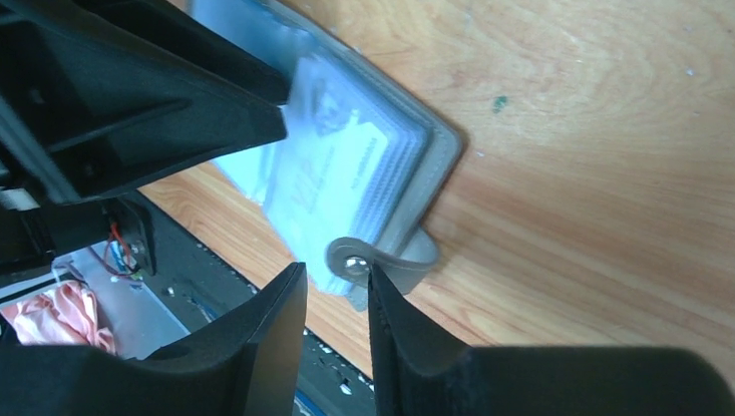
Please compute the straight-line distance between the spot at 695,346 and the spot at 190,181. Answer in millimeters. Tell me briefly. Somewhere around 288 mm.
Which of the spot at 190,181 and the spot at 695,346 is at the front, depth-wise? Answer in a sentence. The spot at 695,346 is in front.
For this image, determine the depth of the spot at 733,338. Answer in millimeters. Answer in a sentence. The camera is 110 mm from the spot at 733,338.
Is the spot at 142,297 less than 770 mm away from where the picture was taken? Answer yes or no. Yes.
